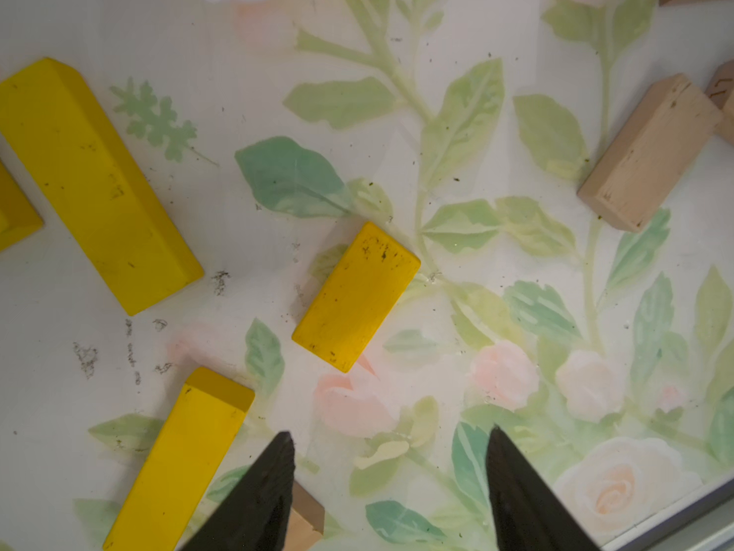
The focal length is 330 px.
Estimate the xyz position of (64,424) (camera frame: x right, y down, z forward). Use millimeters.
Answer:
(-142, 66, 173)

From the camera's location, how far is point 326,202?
0.152m

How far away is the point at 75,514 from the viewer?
0.183 m

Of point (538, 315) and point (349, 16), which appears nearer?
point (349, 16)

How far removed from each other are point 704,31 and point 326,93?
0.175m

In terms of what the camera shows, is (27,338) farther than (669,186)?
Yes

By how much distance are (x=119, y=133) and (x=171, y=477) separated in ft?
0.471

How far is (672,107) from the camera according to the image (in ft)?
0.430

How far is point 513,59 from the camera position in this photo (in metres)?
0.139

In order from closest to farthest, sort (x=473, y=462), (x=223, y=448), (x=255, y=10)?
(x=255, y=10)
(x=223, y=448)
(x=473, y=462)

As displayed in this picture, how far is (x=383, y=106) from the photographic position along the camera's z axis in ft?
0.471

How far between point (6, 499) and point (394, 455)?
0.624 ft

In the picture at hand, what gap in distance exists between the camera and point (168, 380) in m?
0.169

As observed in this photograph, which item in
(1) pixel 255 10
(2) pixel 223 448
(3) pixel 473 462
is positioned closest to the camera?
(1) pixel 255 10

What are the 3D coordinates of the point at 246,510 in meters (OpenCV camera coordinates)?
(-0.024, 0.044, 0.070)

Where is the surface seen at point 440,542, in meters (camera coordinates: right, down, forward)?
(0.043, 0.143, 0.193)

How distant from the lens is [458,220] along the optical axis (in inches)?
6.07

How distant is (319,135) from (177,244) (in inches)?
2.92

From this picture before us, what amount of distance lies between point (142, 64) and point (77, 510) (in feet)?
0.662

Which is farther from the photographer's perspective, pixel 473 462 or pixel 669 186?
pixel 473 462

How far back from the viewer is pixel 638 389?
0.568ft

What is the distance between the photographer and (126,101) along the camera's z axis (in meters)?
0.143

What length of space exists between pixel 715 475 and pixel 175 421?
0.298 m
